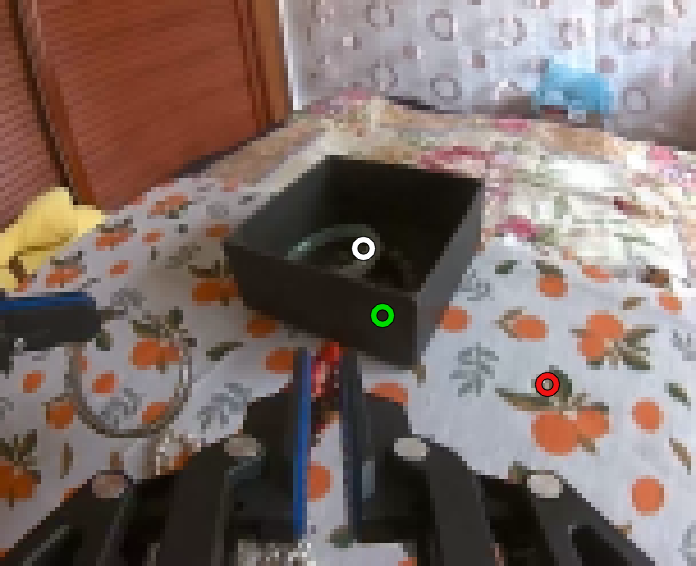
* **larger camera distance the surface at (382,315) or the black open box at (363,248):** black open box at (363,248)
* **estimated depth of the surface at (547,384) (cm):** 21.6
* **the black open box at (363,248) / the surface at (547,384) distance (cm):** 15.5
